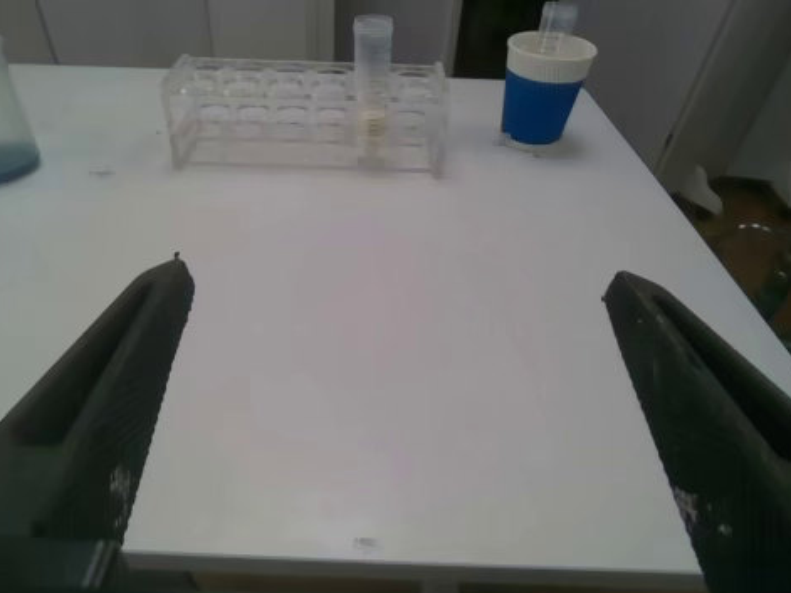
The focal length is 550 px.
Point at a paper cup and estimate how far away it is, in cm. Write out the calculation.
Pixel: (546, 78)
Opposite edges: (505, 88), (576, 94)
Size in pixels = √((576 - 505)² + (94 - 88)²) = 71 px
Real size ≈ 6.2 cm
Distance from the camera = focal length × real size / size in pixels = 550 × 6.2 / 71 = 48.0 cm
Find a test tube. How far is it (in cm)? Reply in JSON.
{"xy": [366, 42], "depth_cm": 43.2}
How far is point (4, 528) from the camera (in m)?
0.063
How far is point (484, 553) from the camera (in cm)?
23.8
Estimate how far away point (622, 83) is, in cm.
147.7
